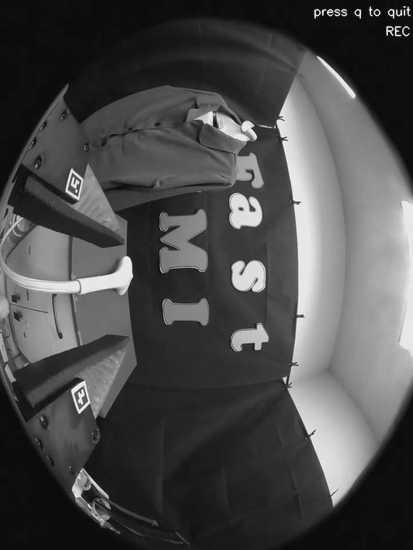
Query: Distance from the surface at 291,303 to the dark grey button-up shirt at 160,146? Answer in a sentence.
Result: Going straight from the dark grey button-up shirt at 160,146 to the surface at 291,303 covers 1241 millimetres.
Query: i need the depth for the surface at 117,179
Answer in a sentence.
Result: The surface at 117,179 appears at a camera distance of 364 millimetres.
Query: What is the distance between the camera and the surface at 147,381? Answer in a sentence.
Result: In camera coordinates, the surface at 147,381 has a depth of 1079 millimetres.
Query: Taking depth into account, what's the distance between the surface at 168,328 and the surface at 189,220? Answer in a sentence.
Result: A string stretched from the surface at 168,328 to the surface at 189,220 would measure 670 millimetres.
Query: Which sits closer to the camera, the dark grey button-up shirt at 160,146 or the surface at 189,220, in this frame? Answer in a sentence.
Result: The nearer to the camera, of the dark grey button-up shirt at 160,146 and the surface at 189,220, is the dark grey button-up shirt at 160,146.
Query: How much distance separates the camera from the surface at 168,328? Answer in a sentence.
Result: The camera is separated from the surface at 168,328 by 1084 millimetres.
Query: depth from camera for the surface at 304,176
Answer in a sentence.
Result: Relative to the camera, the surface at 304,176 sits at a depth of 1170 millimetres.
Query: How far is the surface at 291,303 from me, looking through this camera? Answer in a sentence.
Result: The camera sees the surface at 291,303 at a depth of 1151 millimetres.
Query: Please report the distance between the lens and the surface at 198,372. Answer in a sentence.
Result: The camera sees the surface at 198,372 at a depth of 1103 millimetres.
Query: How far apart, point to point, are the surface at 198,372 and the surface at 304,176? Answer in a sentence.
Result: The surface at 304,176 lies at a distance from the surface at 198,372 of about 1813 millimetres.
